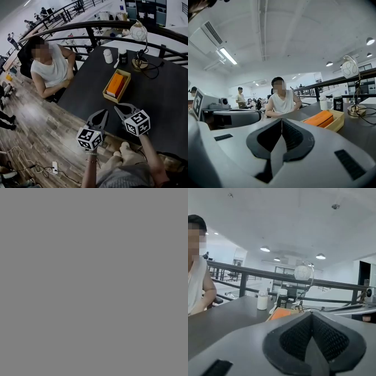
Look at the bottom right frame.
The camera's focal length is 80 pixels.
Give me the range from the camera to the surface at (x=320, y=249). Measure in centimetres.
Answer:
438 cm.
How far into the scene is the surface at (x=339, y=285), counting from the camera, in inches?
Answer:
33 in.
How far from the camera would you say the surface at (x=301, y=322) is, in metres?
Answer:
0.09 m.
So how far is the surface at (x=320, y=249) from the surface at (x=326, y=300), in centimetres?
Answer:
443 cm.
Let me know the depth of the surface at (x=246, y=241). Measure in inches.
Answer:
194 in.
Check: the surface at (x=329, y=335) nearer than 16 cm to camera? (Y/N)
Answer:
Y.
